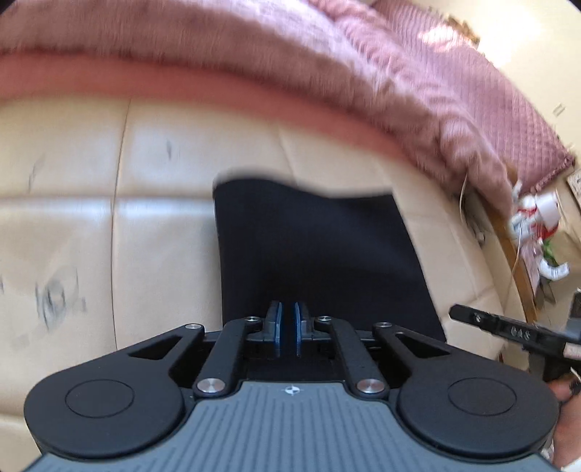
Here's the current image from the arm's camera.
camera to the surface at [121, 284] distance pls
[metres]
around 0.168 metres
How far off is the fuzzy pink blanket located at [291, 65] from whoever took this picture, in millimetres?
around 377 millimetres
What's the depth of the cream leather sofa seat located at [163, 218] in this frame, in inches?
around 8.3 inches
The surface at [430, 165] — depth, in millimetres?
around 596 millimetres
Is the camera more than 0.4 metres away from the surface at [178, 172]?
nope
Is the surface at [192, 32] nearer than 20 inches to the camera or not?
yep
